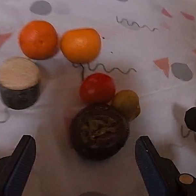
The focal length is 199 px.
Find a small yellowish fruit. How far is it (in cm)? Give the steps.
Position in the image: (126, 104)
Edges: (117, 92), (139, 114)
Apparent span = √((139 - 117)² + (114 - 92)²) = 31 px
Physical span ≈ 2.6 cm
Depth = focal length · physical span / apparent span = 199 · 2.6 / 31 = 16.7 cm
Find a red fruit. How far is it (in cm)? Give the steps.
Position in the image: (97, 88)
Edges: (79, 89), (115, 87)
Apparent span = √((115 - 79)² + (89 - 87)²) = 36 px
Physical span ≈ 3.0 cm
Depth = focal length · physical span / apparent span = 199 · 3.0 / 36 = 16.6 cm
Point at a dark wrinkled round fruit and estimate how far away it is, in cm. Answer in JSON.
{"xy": [99, 132], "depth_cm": 13.3}
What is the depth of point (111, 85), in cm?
16.3
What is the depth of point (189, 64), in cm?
24.0
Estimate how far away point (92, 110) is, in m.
0.14
